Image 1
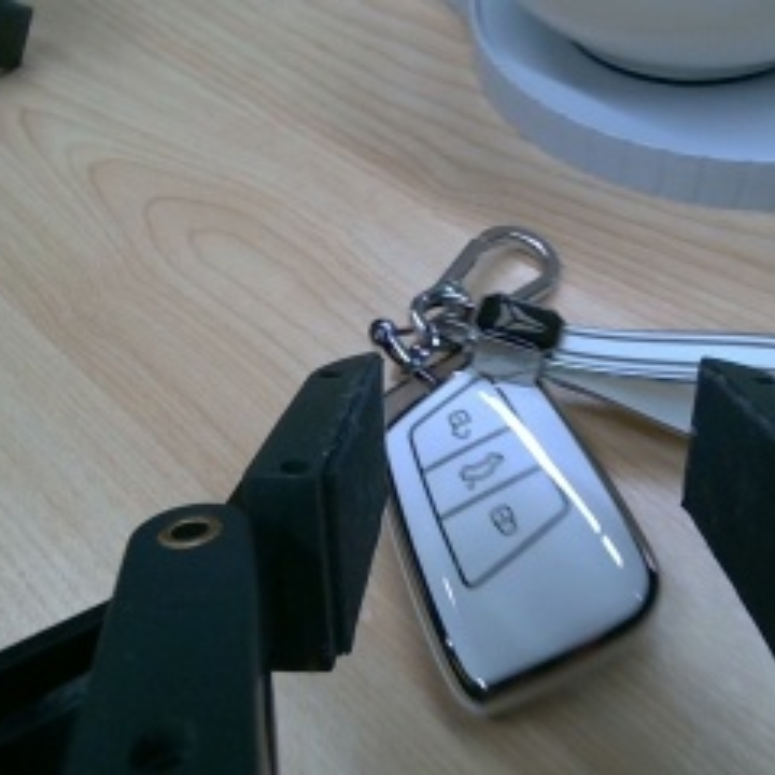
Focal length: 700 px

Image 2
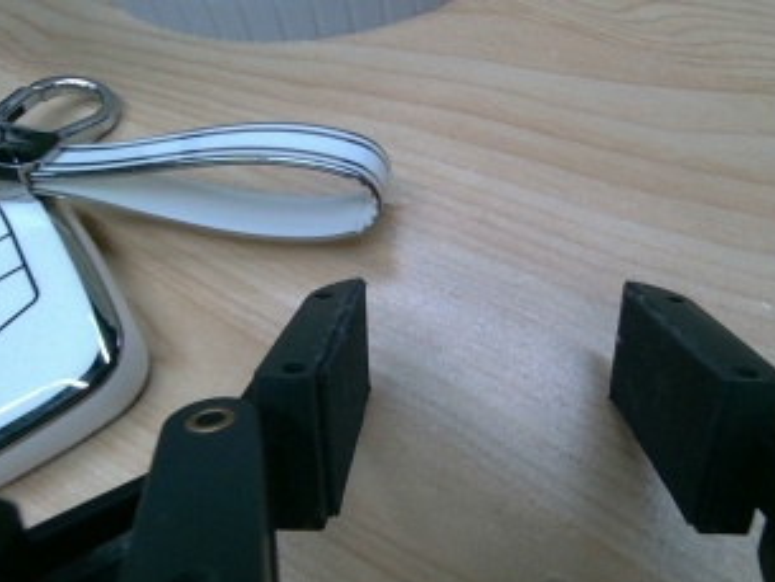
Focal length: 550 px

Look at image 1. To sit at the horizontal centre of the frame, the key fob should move left.
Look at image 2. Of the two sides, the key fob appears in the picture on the left.
